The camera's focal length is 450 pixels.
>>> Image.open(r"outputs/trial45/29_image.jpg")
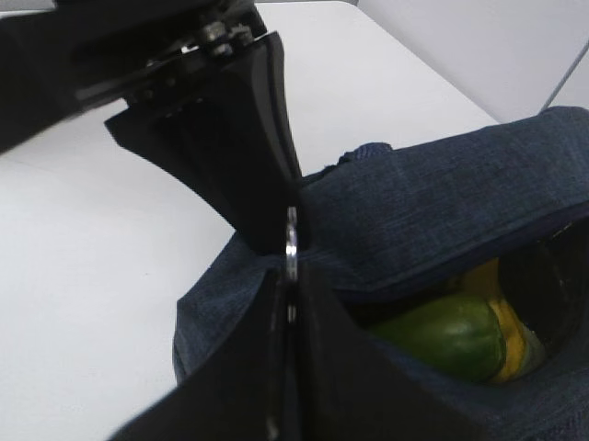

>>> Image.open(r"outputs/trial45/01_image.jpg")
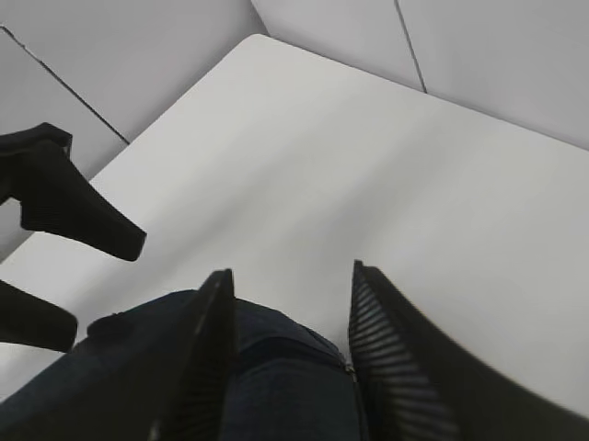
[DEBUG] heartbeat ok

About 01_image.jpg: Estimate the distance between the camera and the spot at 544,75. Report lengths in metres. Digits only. 0.372
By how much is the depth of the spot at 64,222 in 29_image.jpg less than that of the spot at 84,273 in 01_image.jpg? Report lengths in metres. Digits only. 0.264
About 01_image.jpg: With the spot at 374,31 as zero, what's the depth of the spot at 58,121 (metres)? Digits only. 0.193
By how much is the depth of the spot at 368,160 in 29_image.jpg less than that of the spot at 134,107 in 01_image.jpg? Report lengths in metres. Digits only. 0.633
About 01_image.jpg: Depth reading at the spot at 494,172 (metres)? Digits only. 0.417
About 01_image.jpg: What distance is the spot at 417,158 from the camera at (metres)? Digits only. 0.473
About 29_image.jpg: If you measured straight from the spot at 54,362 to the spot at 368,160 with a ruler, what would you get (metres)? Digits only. 0.253
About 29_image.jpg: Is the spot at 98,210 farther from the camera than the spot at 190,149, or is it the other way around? spot at 98,210
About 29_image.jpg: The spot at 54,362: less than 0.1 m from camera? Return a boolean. false
